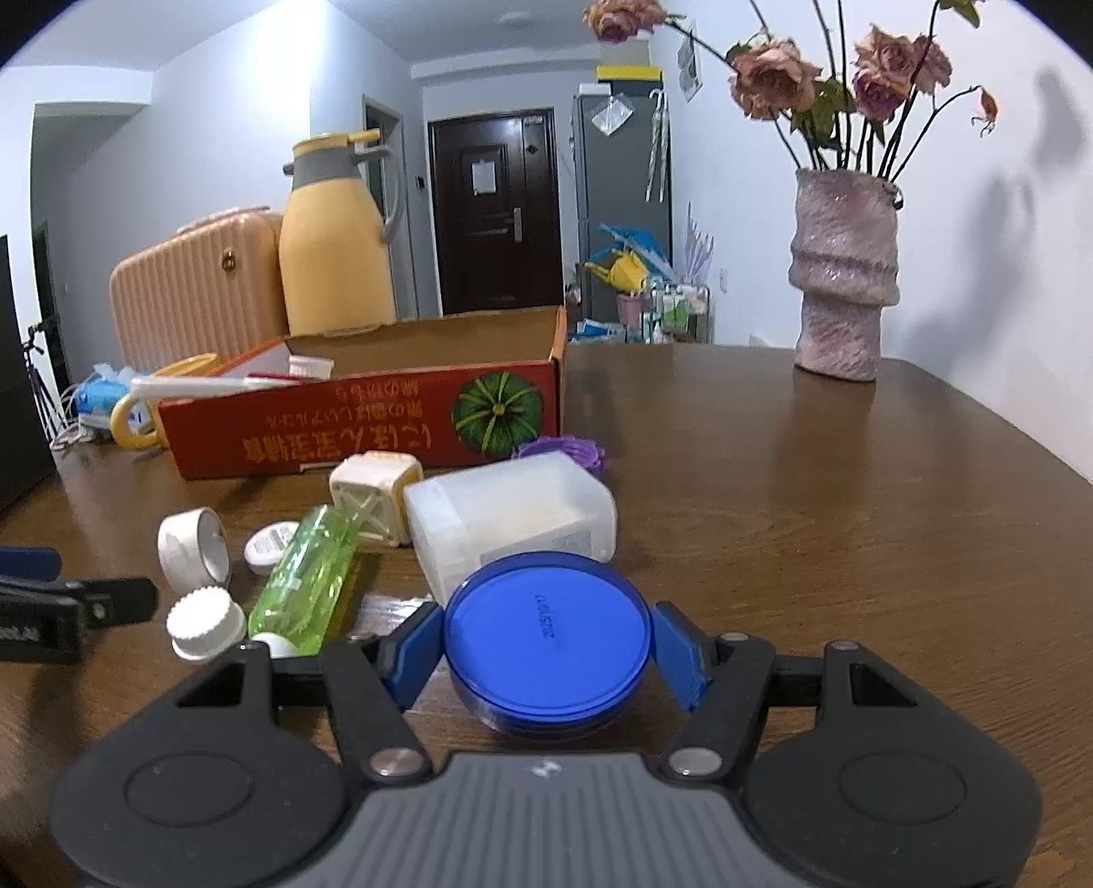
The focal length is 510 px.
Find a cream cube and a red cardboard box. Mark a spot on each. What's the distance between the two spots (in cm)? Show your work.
Cream cube: at (369, 482), depth ≈ 24.5 cm
Red cardboard box: at (457, 390), depth ≈ 31.0 cm
Offset in the image plane ≈ 6.7 cm
Depth offset = 31.0 − 24.5 = 6.5 cm
Distance = √(offset in the image plane² + depth offset²) = √(6.7² + 6.5²) = 9.3 cm
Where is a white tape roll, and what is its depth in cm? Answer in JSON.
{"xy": [195, 559], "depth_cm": 20.5}
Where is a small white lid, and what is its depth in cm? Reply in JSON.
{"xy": [264, 550], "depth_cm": 24.5}
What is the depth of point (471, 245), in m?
4.30
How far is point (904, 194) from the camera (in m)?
0.53
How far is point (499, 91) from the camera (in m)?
3.54
